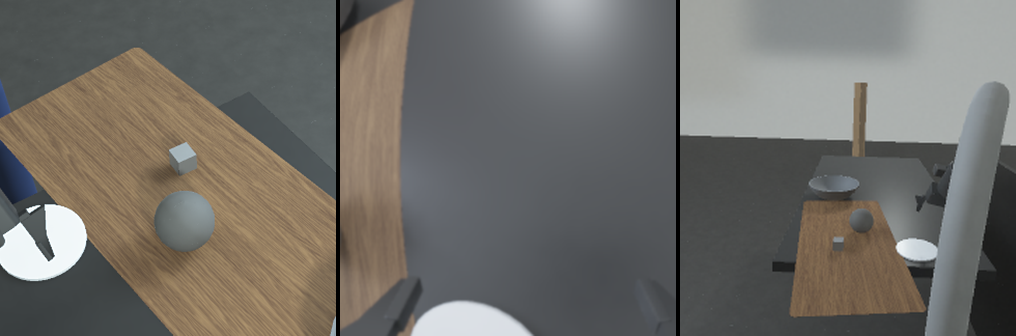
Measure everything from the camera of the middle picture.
Looking at point [429, 116] and point [673, 165], the camera sits closer to point [673, 165].
Point [599, 117] has a depth from the camera of 16 centimeters.
The camera is separated from point [381, 258] by 19 centimeters.
The distance from the camera to point [388, 282] comes out to 19 centimeters.
